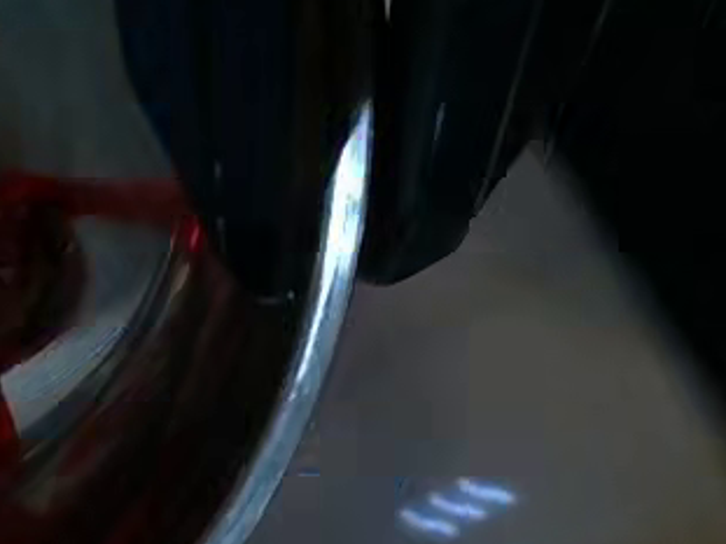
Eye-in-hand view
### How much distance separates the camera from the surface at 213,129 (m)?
0.070 m

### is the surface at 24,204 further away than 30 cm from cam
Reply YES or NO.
NO

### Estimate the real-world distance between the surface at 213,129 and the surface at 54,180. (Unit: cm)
6.8 cm

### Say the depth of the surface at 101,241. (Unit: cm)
12.8 cm

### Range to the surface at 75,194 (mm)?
128 mm

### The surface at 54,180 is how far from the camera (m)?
0.130 m

